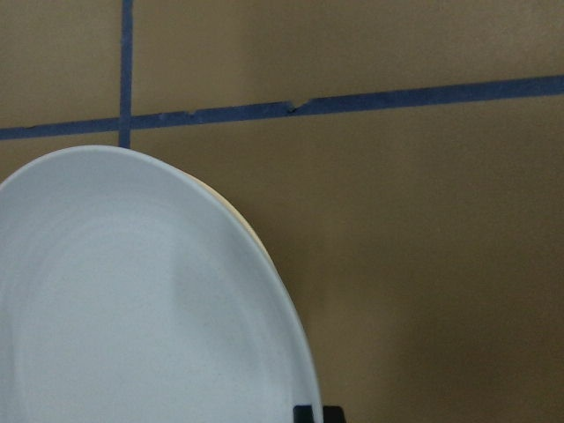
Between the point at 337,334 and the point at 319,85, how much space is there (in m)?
0.148

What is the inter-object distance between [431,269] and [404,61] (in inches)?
4.63

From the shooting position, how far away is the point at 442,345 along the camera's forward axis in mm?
218

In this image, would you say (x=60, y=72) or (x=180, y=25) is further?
(x=60, y=72)

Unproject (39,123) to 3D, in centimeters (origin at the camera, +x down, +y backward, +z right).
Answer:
(-6.9, -32.6, -19.5)

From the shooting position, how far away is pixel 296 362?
0.600 feet

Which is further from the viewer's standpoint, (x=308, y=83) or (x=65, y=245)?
(x=308, y=83)

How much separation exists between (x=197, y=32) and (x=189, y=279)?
0.173 m

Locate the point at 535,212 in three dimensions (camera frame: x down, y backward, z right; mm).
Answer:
(1, -207, 128)

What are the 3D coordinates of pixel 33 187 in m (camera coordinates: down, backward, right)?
(-0.011, -0.204, -0.125)

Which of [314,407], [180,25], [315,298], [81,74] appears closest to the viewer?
[314,407]

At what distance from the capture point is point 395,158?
0.230 m

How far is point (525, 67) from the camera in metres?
0.211

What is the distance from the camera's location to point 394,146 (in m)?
0.231

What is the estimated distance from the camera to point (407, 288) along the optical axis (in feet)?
0.739

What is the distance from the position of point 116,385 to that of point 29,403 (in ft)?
0.197

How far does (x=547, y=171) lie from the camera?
20.5 centimetres

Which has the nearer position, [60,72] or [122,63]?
[122,63]

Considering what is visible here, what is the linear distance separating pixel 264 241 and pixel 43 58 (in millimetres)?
243

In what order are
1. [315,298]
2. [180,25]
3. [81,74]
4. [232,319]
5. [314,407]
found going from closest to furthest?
1. [314,407]
2. [232,319]
3. [315,298]
4. [180,25]
5. [81,74]

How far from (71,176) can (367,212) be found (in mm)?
158

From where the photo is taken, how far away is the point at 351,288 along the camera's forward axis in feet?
0.770

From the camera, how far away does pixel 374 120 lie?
23.5 cm
